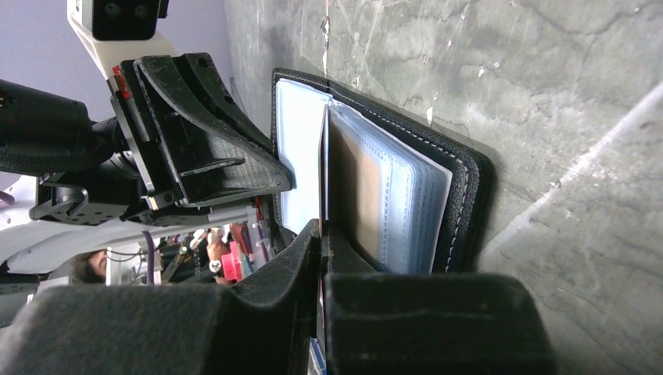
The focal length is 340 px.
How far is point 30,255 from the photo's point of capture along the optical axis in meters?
0.401

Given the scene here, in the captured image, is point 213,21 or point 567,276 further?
point 213,21

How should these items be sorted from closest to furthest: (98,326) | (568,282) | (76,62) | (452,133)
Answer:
(98,326) → (568,282) → (452,133) → (76,62)

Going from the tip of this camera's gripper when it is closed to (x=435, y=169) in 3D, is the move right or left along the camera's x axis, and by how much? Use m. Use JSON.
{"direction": "right", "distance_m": 0.031}

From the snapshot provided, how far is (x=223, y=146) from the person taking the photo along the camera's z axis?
218 mm

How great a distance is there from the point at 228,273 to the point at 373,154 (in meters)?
1.452

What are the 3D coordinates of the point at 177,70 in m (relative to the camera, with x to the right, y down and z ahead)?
(-0.106, -0.076, 0.222)

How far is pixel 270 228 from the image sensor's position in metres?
0.377

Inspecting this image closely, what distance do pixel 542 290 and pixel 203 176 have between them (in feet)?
0.705

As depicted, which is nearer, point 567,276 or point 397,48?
point 567,276

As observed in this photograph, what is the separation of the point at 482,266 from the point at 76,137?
28.7 cm

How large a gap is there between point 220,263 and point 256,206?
3.587 ft

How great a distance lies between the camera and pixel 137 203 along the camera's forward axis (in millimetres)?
349

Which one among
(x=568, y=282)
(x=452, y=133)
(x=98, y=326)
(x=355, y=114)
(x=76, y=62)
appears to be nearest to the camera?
(x=98, y=326)

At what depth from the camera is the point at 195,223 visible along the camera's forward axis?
0.403m

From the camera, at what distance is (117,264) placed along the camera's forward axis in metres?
0.946

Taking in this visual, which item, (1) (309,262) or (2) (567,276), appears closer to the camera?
(2) (567,276)

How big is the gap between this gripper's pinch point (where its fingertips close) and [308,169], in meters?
0.043

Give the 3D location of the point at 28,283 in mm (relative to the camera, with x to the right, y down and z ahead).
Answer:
(-409, 129, 444)

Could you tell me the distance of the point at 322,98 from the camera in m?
0.149

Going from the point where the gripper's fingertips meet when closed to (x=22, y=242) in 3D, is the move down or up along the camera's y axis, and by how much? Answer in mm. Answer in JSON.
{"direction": "down", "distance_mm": 41}

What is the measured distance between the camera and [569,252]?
0.060 meters

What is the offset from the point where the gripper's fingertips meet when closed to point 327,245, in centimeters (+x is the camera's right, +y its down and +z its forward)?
(0.3, 0.0, -4.1)

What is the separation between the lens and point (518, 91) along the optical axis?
0.065 metres

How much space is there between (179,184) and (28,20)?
0.513 metres

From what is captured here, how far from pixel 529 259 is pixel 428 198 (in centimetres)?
3.0

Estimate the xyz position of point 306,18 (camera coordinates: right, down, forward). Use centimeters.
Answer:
(-1.7, -8.8, 17.8)
